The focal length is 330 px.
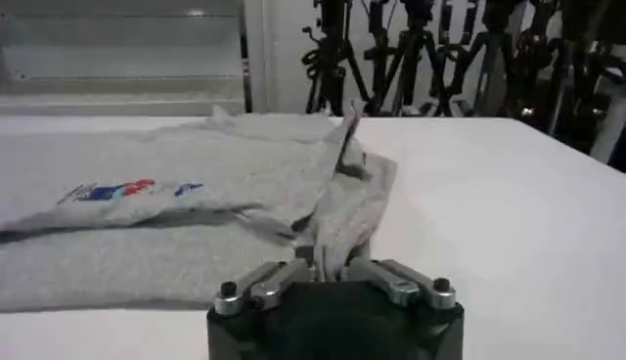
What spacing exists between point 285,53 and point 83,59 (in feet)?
2.46

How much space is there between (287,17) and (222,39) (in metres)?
0.31

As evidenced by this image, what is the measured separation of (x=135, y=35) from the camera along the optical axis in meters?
1.16

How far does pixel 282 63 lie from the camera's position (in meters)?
1.40

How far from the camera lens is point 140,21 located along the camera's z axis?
1.14 m

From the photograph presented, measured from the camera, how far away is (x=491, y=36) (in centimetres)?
101.7

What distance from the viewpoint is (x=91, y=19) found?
1.12 m

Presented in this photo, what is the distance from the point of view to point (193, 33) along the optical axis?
3.826ft

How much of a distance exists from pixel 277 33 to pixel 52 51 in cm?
81.4

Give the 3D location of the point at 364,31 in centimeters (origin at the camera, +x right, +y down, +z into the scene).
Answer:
(19.9, -64.5, 134.9)

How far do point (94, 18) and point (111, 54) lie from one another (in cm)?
12.2

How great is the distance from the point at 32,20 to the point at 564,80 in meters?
1.79

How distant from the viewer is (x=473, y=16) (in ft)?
3.63

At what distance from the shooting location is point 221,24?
1.16m

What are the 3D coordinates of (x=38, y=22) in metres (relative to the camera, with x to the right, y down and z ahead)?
(-0.964, -0.565, 1.112)

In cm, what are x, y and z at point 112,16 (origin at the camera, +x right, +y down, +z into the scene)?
(-71.6, -59.6, 112.3)

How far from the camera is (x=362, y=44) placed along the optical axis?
4.452ft
